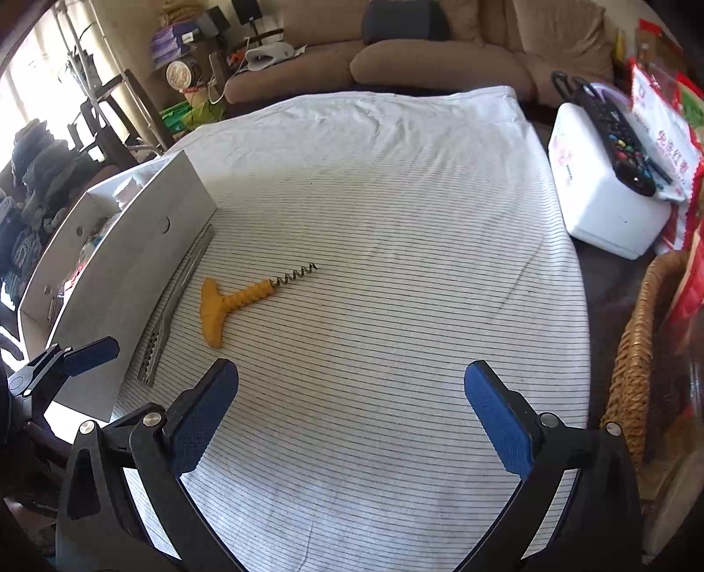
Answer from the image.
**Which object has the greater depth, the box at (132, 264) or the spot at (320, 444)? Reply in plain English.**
The box at (132, 264) is farther.

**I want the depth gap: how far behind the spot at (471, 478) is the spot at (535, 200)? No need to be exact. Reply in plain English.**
By about 4 inches.

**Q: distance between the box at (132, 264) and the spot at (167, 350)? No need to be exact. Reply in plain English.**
approx 4 inches

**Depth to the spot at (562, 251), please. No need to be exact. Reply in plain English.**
8 inches or so.

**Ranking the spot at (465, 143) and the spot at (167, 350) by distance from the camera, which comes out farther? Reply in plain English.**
The spot at (465, 143) is the more distant one.

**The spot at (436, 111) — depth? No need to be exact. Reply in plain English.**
The spot at (436, 111) sits about 15 inches away.

